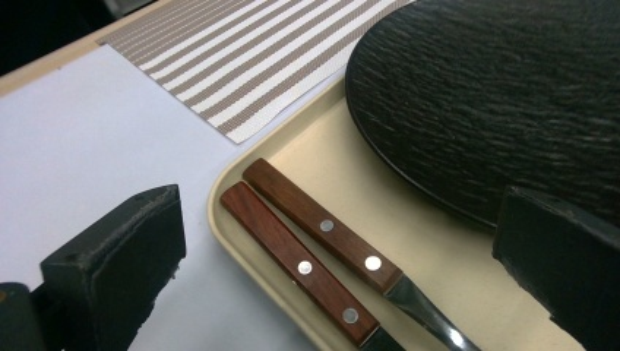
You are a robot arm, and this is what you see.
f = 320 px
1. Any idea how wide the brown wooden handle located at <338, 239> is?
1.3 centimeters
2. Give the depth of the knife located at <319, 223> relative to the camera.
14.7 centimeters
3. In three-dimensional space, how far apart are the knife located at <319, 223> and the brown wooden handle located at <338, 239>?
1.2 centimeters
4. In this picture, how far from the camera is the tray?
19.2 centimeters
5. What depth would a depth sensor at the camera report for the brown wooden handle located at <338, 239>?
14.0 centimeters
